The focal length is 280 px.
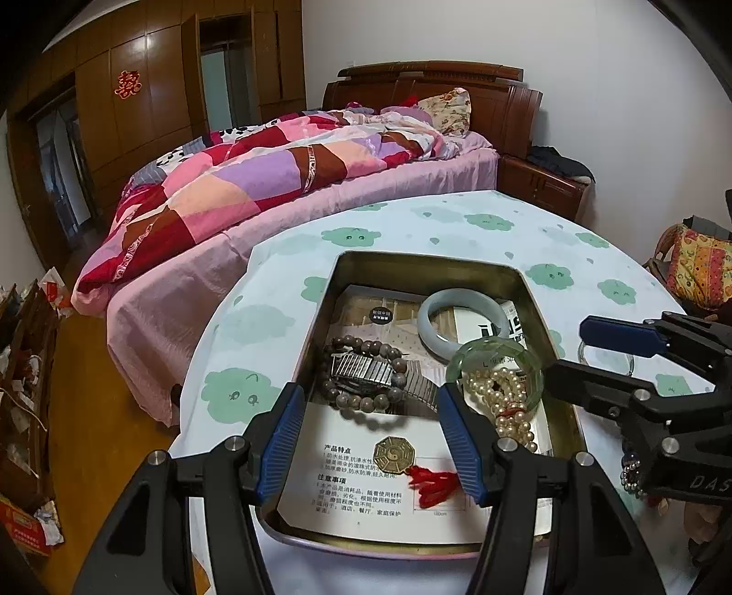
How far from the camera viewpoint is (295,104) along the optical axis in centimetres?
261.8

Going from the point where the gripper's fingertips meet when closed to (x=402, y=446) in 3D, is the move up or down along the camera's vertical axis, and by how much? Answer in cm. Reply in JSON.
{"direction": "down", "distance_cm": 4.0}

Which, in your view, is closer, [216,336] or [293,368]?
[293,368]

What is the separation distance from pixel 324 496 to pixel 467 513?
0.076m

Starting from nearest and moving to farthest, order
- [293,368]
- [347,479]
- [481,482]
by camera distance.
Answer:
1. [481,482]
2. [347,479]
3. [293,368]

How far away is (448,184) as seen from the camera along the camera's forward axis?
1.131m

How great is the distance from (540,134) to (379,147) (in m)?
1.200

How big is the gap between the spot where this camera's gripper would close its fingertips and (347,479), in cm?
5.4

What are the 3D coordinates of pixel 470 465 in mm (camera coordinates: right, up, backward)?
(31, -45, -73)

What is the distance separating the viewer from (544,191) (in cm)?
121.1

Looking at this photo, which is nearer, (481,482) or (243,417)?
(481,482)

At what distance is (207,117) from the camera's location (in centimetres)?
189.5

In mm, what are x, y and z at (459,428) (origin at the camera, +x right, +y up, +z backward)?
(31, -39, -88)

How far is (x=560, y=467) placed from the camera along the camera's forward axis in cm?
6.2

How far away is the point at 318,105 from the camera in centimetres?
261.7

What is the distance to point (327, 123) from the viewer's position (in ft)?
3.725

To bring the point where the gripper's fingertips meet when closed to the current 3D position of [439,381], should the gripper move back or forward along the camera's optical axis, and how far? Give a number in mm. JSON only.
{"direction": "forward", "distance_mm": 53}

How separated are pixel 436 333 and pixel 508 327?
0.060 metres

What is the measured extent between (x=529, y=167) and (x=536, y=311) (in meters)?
1.534

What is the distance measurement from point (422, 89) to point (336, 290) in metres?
2.082

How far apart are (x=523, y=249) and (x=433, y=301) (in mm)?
174

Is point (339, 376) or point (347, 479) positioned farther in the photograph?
point (339, 376)

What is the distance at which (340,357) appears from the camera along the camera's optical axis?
0.593ft

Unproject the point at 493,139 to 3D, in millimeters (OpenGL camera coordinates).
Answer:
(762, 1077, -1354)

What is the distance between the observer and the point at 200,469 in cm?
6.6

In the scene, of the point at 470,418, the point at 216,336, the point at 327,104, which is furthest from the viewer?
the point at 327,104

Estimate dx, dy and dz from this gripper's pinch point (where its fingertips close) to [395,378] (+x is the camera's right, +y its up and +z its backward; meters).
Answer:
(0.015, 0.000, -0.023)
